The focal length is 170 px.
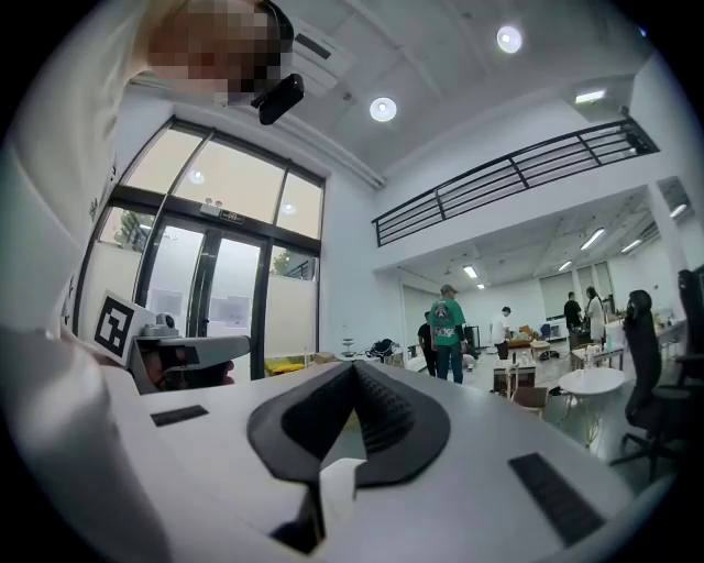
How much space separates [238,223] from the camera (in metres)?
2.122

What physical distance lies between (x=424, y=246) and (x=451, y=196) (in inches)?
46.38

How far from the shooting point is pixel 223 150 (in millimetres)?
2121

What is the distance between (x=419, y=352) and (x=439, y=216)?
13.808 ft

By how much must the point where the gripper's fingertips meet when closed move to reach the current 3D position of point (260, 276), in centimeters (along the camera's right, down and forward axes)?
(-143.0, -10.1, 221.8)

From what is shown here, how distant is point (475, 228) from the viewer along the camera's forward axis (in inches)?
86.27

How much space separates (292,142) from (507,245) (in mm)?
5052

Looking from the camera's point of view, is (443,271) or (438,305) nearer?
(438,305)

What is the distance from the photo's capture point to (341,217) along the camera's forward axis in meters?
3.312

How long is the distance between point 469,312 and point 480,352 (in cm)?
173.2

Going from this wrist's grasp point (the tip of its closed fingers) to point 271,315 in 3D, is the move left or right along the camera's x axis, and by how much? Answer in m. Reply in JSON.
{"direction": "left", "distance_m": 1.268}

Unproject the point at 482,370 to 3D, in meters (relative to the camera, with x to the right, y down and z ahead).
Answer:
(3.478, 2.464, 3.523)

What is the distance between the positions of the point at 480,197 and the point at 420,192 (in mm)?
1293

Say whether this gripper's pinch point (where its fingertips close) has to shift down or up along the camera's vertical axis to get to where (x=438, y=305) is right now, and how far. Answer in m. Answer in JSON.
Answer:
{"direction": "down", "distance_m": 0.332}

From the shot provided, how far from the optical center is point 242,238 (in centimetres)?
222.4

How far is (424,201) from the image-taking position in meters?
3.163

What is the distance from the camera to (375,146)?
3600 millimetres

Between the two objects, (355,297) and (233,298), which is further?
(355,297)

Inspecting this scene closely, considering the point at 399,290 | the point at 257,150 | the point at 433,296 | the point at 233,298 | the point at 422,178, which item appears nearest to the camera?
the point at 233,298

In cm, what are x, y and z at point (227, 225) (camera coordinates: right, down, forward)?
(-188.4, -79.7, 203.7)

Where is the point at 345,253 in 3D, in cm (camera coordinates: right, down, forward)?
(-16.8, -51.4, 320.1)

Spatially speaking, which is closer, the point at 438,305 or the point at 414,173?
the point at 438,305

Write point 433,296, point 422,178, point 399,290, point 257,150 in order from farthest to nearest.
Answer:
point 433,296
point 399,290
point 422,178
point 257,150

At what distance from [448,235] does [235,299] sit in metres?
3.428

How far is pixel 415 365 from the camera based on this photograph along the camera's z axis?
424.6 centimetres

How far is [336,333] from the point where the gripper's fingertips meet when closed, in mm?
2746

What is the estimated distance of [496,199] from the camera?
6.634ft
